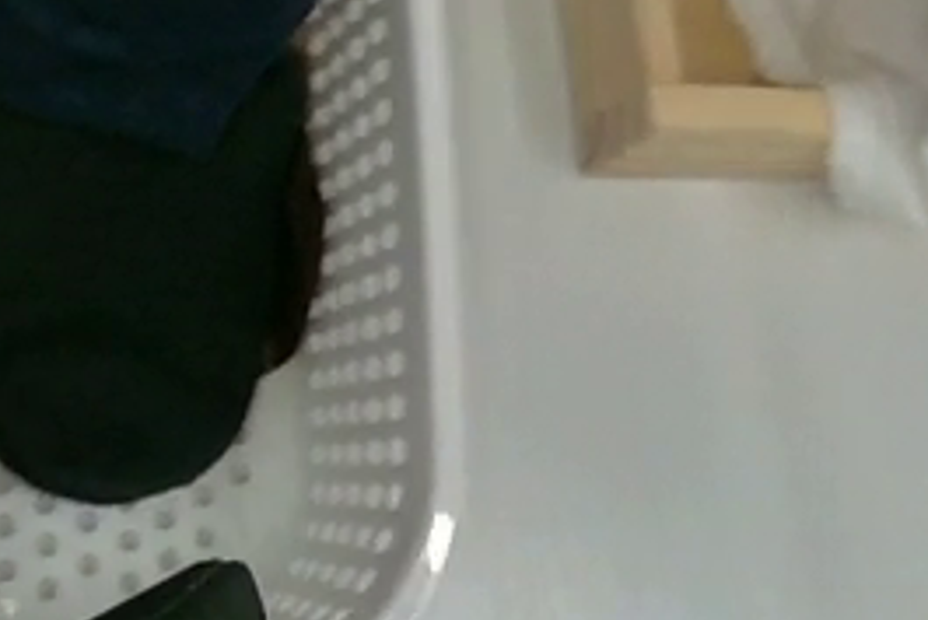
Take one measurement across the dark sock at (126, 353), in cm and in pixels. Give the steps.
True size ≈ 9.7 cm
Endpoints: (126, 141), (126, 499)
Apparent size = 499 - 141 = 358 px
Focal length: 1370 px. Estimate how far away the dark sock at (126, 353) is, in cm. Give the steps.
Depth = focal length * true size / apparent size = 1370 * 9.7 / 358 = 37.1 cm
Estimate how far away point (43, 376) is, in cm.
36.0
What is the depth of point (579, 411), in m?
0.456
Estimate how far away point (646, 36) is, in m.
0.432
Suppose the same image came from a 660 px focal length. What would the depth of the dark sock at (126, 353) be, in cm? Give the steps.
Depth = focal length * true size / apparent size = 660 * 9.7 / 358 = 17.9 cm
